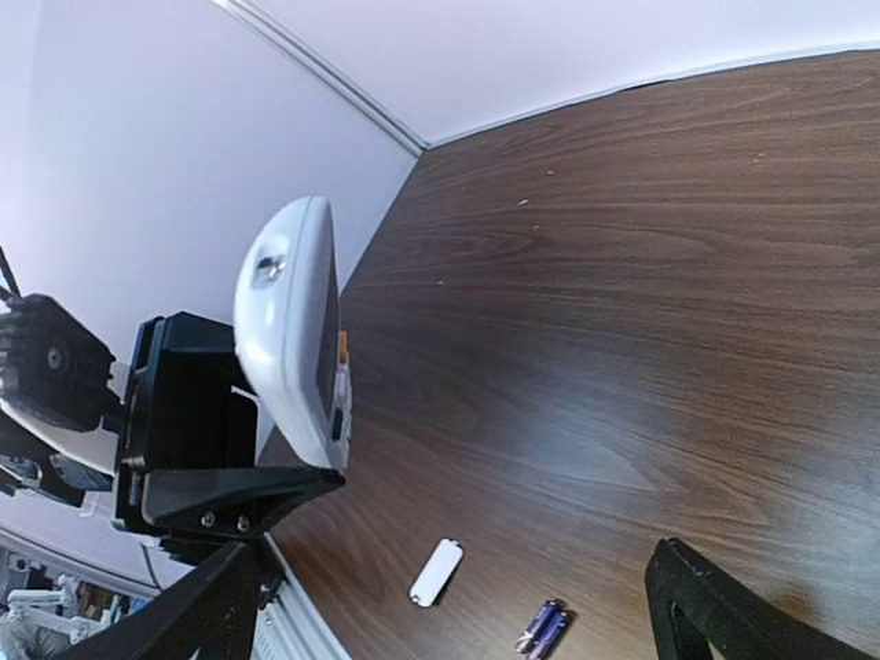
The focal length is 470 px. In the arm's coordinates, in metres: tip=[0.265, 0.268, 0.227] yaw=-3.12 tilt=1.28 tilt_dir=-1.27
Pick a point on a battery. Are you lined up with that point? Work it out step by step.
Battery: pixel (530, 635)
Going straight down, the gripper lands at: (711, 604)
Gap right in the picture ≈ -0.123 m
Gap up in the picture ≈ 0.006 m (measured parallel to the ground, though from here the point appears below the landing spot)
Picture right, in the arm's axes = (cos(yaw), sin(yaw)) = (cos(-3.12), sin(-3.12)) = (-1.000, -0.022)
Picture up, in the arm's axes = (-sin(yaw), cos(yaw)) = (0.022, -1.000)
Move = gap right * picture right + gap up * picture up = -0.123 * (-1.000, -0.022) + 0.006 * (0.022, -1.000) = (0.123, -0.003) m
Goal = tip + move = (0.265, 0.268) + (0.123, -0.003) = (0.388, 0.265) m
Length of the move = sqrt(0.123^2 + (-0.003)^2) = 0.123 m
Lined up (within 0.02 m)? 0.123 >= 0.02, so no
